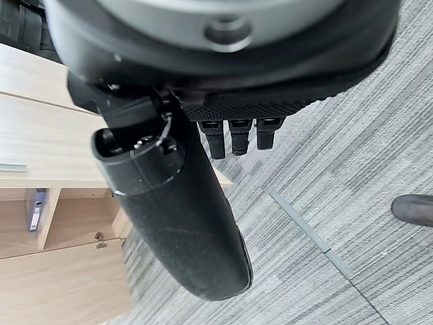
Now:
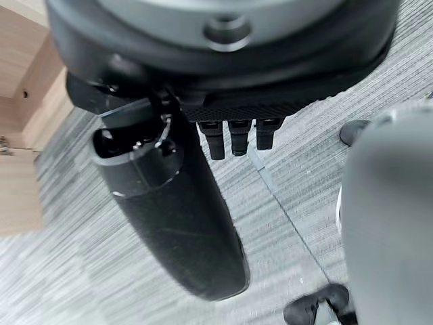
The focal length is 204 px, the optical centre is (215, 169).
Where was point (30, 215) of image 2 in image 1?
[121, 299]
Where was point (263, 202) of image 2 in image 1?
[339, 290]
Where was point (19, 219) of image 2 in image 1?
[114, 305]
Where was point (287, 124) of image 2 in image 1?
[344, 203]
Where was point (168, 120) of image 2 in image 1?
on the gripper
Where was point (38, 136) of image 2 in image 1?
[123, 226]
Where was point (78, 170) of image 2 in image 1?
hidden
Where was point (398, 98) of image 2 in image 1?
out of view
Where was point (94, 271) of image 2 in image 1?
out of view
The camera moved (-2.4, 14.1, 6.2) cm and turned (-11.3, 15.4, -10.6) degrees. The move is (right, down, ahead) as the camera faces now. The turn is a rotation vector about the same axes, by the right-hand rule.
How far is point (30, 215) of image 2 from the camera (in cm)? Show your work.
Match in image 1: (121, 299)
Lens distortion: small
Corrected for the turn = (121, 299) rotated by (11.3, -15.4, 10.6) degrees = (35, 241)
Shift in y = 241 - 215 = 26 px
Pixels from centre = 241 - 169 = 72 px
Depth = (focal length * move down - pixels from centre * move ahead) / shift = (204 * 14.1 - 72 * 6.2) / 26 = (2876.4 - 446.4) / 26 = 2430 / 26 = 93.5 cm
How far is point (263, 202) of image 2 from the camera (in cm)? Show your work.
Match in image 1: (339, 290)
Lens distortion: small
Corrected for the turn = (339, 290) rotated by (11.3, -15.4, 10.6) degrees = (250, 244)
Shift in y = 244 - 202 = 42 px
Pixels from centre = 244 - 169 = 75 px
Depth = (focal length * move down - pixels from centre * move ahead) / shift = (204 * 14.1 - 75 * 6.2) / 42 = (2876.4 - 465) / 42 = 2411.4 / 42 = 57.4 cm
